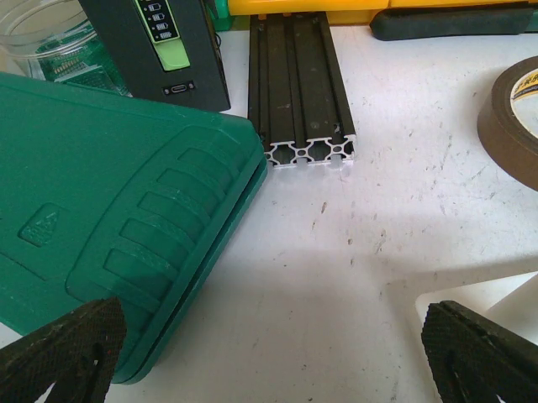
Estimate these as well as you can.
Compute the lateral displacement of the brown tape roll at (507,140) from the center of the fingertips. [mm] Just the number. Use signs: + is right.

117

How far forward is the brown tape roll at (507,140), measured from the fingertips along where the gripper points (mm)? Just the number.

92

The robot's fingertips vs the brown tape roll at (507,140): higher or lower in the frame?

lower

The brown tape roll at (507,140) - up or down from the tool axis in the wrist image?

up

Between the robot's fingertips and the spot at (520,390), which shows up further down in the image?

the spot at (520,390)

